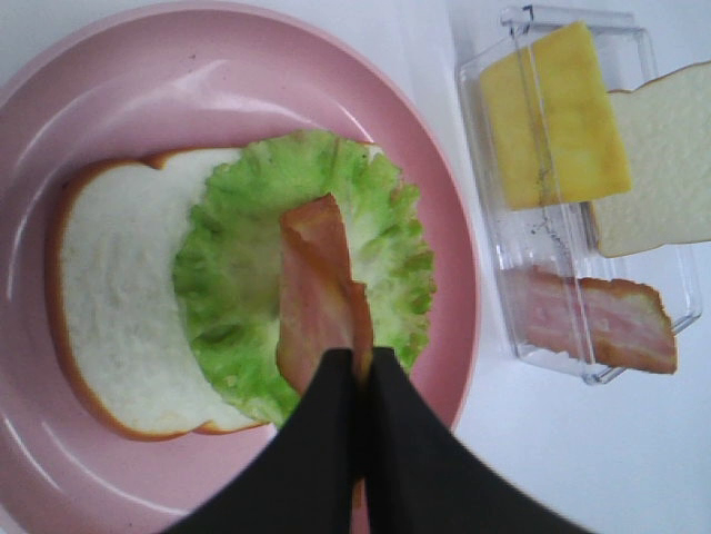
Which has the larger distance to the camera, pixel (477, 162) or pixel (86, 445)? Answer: pixel (477, 162)
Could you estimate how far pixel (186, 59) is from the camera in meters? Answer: 0.204
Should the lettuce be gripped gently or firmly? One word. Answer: Gently
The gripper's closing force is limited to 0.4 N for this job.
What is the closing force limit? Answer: The closing force limit is 0.4 N.
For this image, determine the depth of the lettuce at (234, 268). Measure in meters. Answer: 0.189
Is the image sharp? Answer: It is slightly soft, and the dark gripper at the bottom edge is blurry.
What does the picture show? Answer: A dark gripper is over a pink plate where bacon and lettuce lie on bread, beside a clear holder with more food pieces.
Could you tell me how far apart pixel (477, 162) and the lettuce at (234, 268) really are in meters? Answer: 0.176
